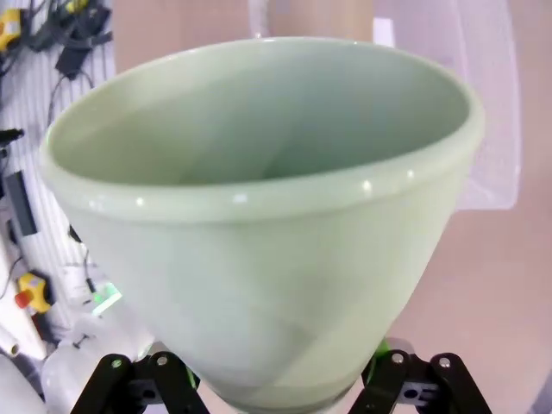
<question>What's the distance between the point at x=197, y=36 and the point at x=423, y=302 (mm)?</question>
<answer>383 millimeters</answer>
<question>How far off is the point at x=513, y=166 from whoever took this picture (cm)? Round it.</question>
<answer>27 centimeters</answer>
